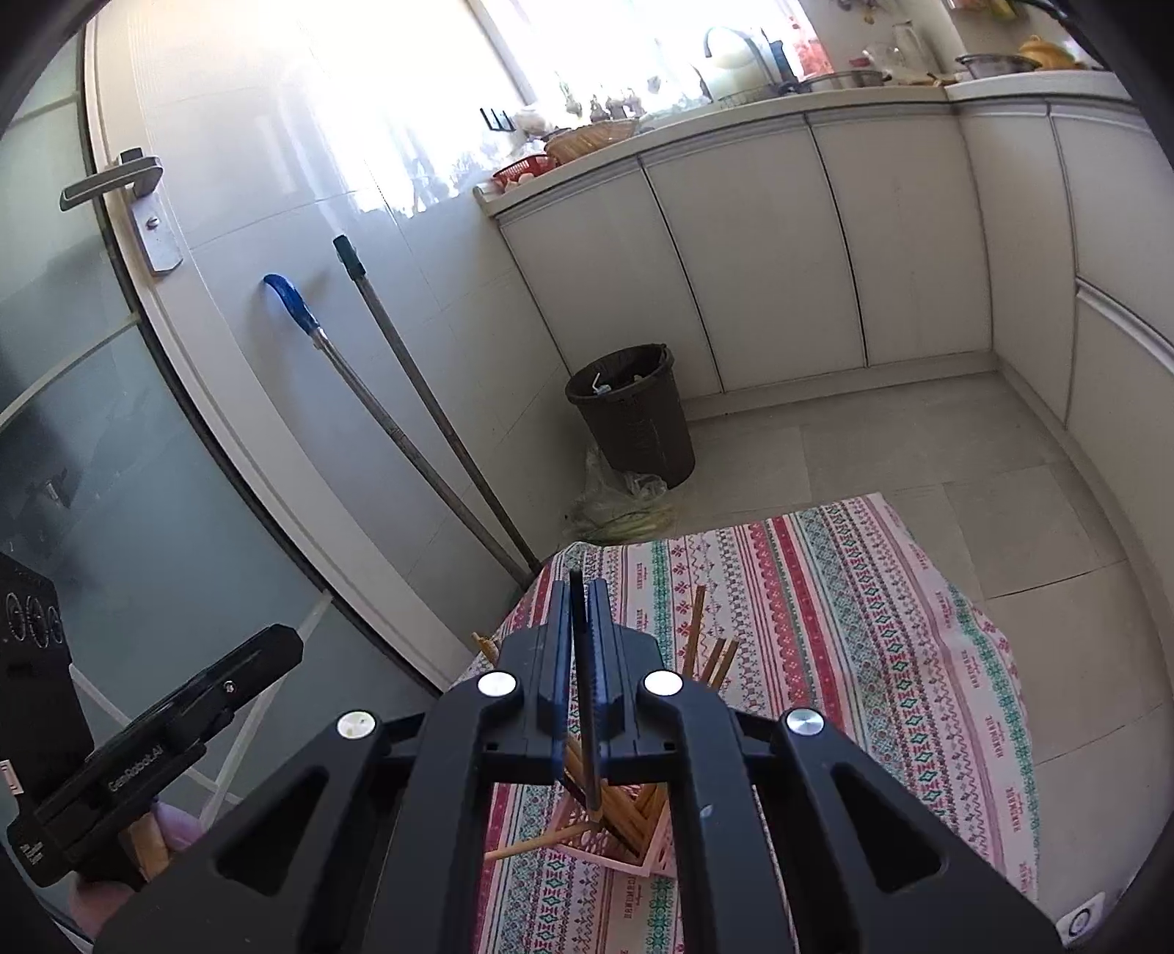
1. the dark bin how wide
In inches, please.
8.5 inches
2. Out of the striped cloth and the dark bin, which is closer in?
the striped cloth
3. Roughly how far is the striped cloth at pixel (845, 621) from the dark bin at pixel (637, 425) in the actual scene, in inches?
26.7 inches
